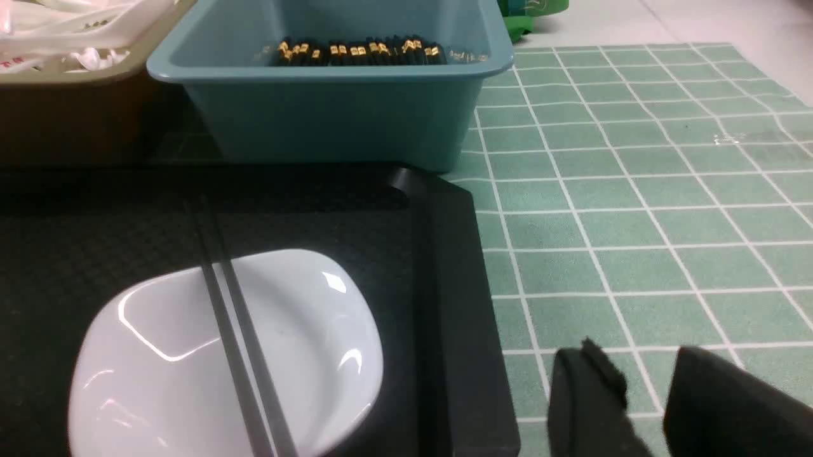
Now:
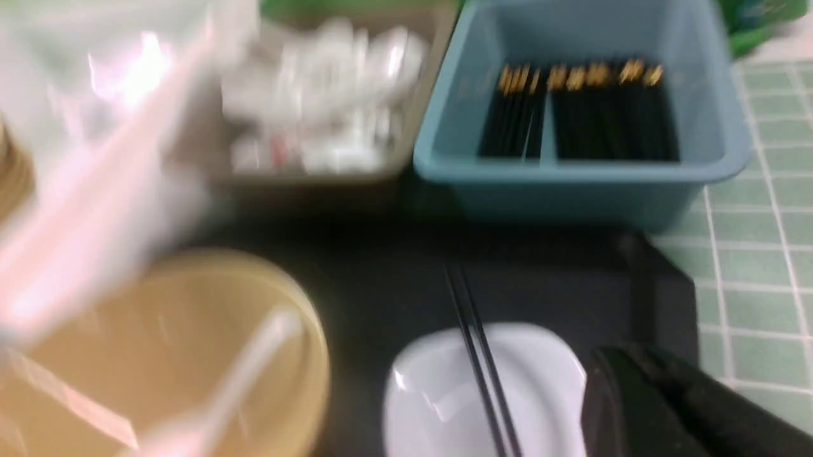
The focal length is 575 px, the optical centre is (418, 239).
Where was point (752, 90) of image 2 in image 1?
[522, 67]
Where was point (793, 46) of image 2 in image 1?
[555, 37]
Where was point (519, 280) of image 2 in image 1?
[283, 217]
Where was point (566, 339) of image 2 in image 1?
[336, 268]
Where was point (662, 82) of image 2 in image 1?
[439, 57]
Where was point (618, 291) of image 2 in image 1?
[397, 220]
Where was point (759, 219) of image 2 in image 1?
[534, 158]
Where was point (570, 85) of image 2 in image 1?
[350, 57]
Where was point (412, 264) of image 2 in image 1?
[146, 208]
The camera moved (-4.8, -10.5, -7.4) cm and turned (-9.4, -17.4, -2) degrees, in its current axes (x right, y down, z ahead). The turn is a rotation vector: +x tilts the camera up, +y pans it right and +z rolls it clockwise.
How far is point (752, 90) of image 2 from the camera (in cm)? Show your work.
In image 1: (522, 67)
Lens distortion: small
Without the rotation = (522, 67) rotated by (9.4, 17.4, 2) degrees = (744, -63)
Shift in y = -63 - 90 = -153 px
Pixels from centre = -63 - 239 = -302 px
Depth = (focal length × move down - pixels from centre × move ahead) / shift = (575 × (-10.5) - (-302) × (-7.4)) / (-153) = (-6037.5 - 2234.8) / (-153) = -8272.3 / (-153) = 54.1 cm
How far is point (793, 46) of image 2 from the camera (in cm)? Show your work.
In image 1: (555, 37)
Lens distortion: small
Without the rotation = (555, 37) rotated by (9.4, 17.4, 2) degrees = (794, -106)
Shift in y = -106 - 46 = -152 px
Pixels from centre = -106 - 239 = -345 px
Depth = (focal length × move down - pixels from centre × move ahead) / shift = (575 × (-10.5) - (-345) × (-7.4)) / (-152) = (-6037.5 - 2553) / (-152) = -8590.5 / (-152) = 56.5 cm
